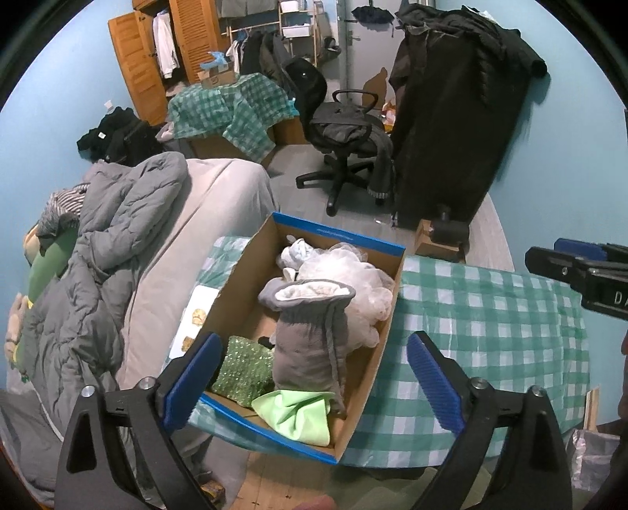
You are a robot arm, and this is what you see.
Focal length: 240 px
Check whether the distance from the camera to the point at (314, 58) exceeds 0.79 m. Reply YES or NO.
YES
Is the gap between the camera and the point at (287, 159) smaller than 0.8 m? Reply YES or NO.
NO
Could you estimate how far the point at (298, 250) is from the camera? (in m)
0.39
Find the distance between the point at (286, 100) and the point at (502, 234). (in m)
1.78
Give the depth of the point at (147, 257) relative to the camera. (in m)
0.80
